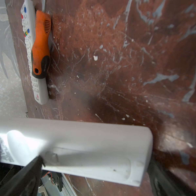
In the gripper's forward direction, the gap from the tips to the orange-handled screwdriver located at (40, 45) measures 13.4 cm.
Seen from the hand camera, aiming at the orange-handled screwdriver located at (40, 45) calls for a shift up.
The left/right displacement of the remote located at (76, 145) relative to the tool tip is 1.2 cm left.
Relative to where the jaws point in the wrist view, the remote located at (76, 145) is 2.1 cm up.
The left/right displacement of the orange-handled screwdriver located at (40, 45) relative to the tool tip is 8.2 cm left.
